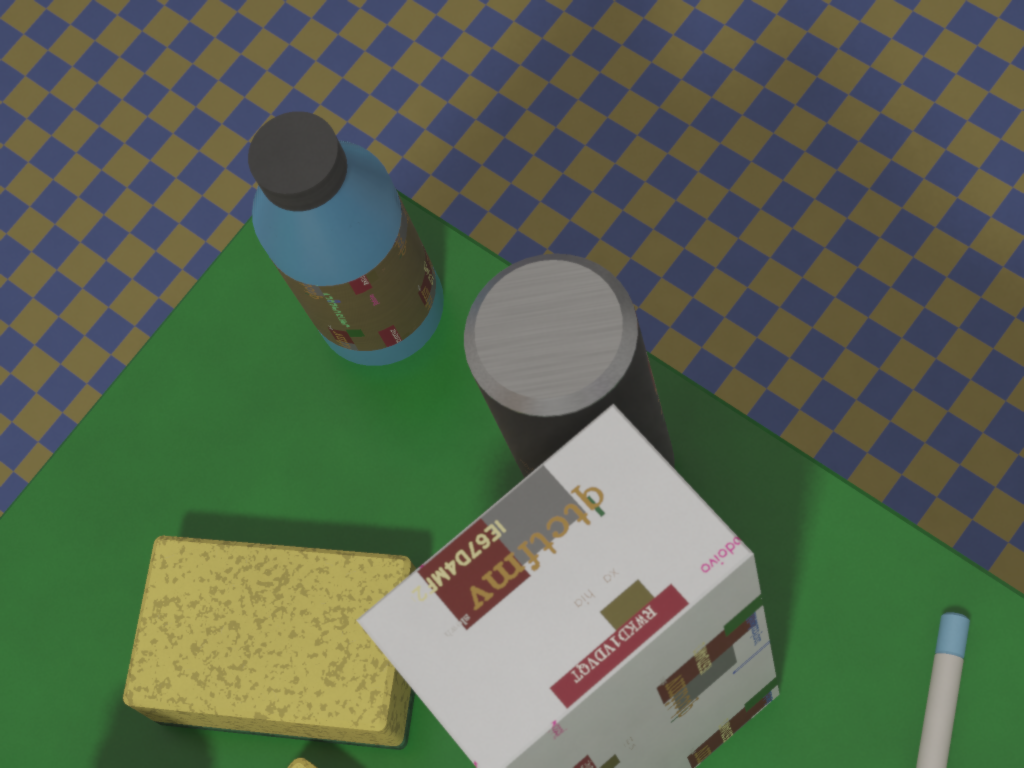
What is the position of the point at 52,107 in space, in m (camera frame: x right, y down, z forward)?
(-0.446, -0.269, 1.916)

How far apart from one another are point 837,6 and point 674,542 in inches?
54.13

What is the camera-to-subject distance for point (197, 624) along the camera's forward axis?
680 millimetres

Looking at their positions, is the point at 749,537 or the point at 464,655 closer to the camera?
the point at 464,655

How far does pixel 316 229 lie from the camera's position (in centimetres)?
65.2

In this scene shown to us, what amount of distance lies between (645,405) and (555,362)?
4.9cm

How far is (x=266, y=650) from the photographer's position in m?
0.672

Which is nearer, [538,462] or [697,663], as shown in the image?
[697,663]

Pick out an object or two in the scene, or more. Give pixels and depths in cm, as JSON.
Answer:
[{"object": "bottle", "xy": [343, 240], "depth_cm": 65.8}, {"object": "can", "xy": [560, 356], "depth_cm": 58.7}]

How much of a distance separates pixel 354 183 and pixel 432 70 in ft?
4.032

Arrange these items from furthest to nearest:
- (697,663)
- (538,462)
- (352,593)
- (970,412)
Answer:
(970,412), (352,593), (538,462), (697,663)

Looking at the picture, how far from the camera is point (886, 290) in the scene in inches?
67.13

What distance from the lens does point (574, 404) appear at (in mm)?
584

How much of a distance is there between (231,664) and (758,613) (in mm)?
199

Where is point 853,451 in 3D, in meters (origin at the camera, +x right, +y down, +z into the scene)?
(0.287, 0.057, 1.658)

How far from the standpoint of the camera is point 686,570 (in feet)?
1.695

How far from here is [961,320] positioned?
66.30 inches

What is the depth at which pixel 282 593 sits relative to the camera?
0.679 m
